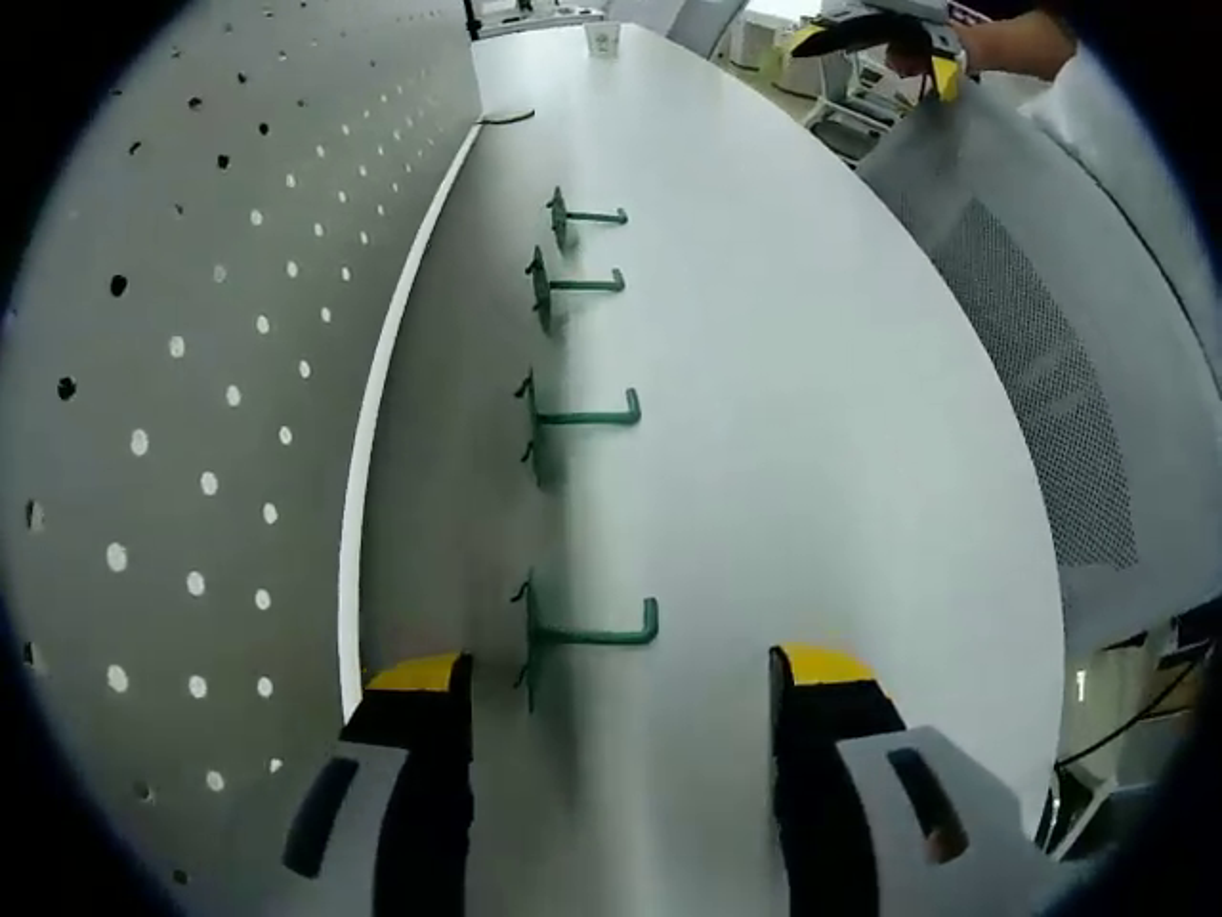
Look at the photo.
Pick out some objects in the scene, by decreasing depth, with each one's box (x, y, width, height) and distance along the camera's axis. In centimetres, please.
1. green metal hook: [546, 185, 82, 67], 19.3 cm
2. green metal hook: [525, 246, 101, 88], 17.6 cm
3. green metal hook: [514, 369, 128, 116], 15.1 cm
4. green metal hook: [512, 571, 147, 142], 12.3 cm

